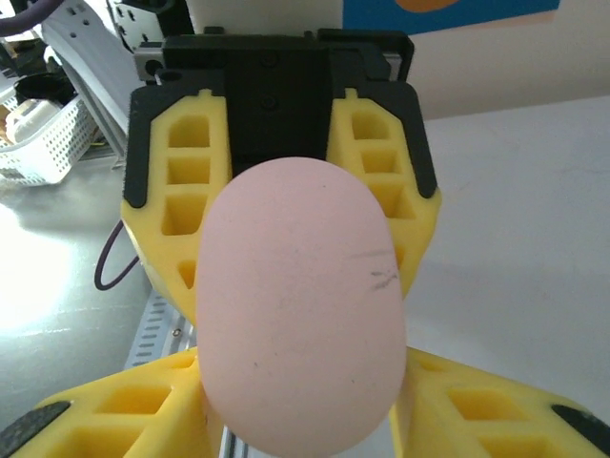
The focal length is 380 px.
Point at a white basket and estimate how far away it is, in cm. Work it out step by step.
Pixel: (41, 159)
Edges: (36, 133), (61, 179)
Span in the image = √((61 − 36)² + (179 − 133)²) = 52 px
Real span ≈ 9.1 cm
Depth = focal length × real span ÷ span in the image = 380 × 9.1 ÷ 52 = 66.5 cm
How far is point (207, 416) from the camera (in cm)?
7.4
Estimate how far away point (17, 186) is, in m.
0.711
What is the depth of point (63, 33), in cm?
34.9
